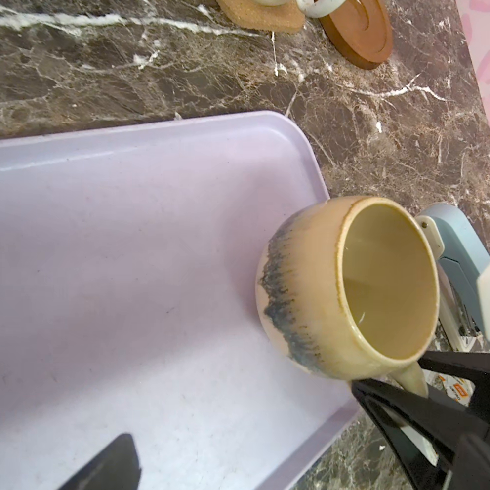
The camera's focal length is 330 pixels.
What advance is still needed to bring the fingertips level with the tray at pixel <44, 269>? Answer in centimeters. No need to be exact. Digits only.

8

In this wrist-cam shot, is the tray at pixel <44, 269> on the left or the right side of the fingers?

left

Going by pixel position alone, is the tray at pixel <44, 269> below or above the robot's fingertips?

above

